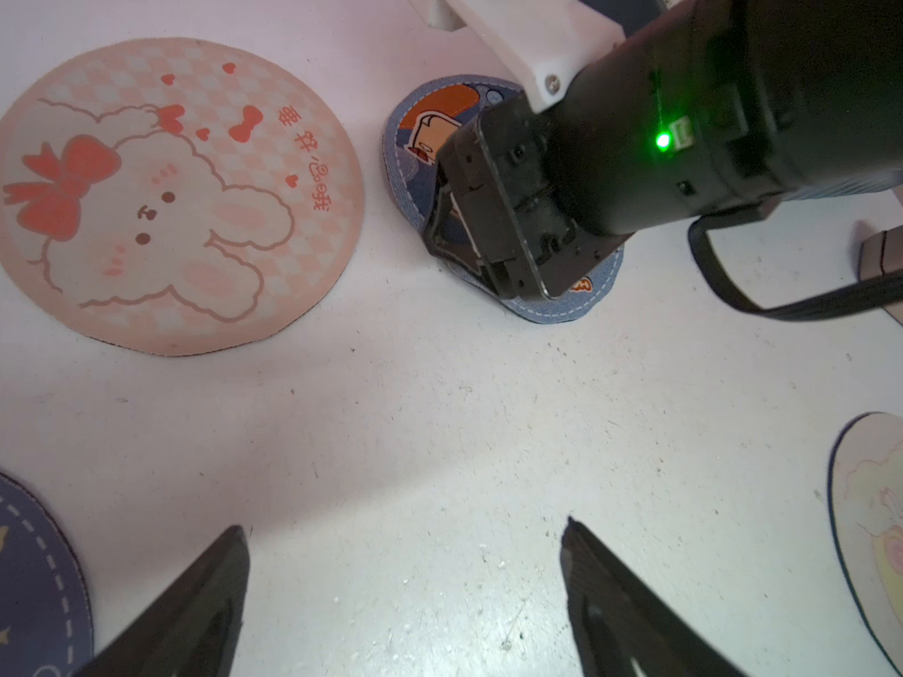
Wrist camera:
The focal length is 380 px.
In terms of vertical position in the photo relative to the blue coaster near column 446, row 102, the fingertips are further down.
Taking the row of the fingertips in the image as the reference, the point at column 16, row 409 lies above it.
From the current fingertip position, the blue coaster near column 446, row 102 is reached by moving 3.2 centimetres right, 10.3 centimetres up and 23.8 centimetres forward.
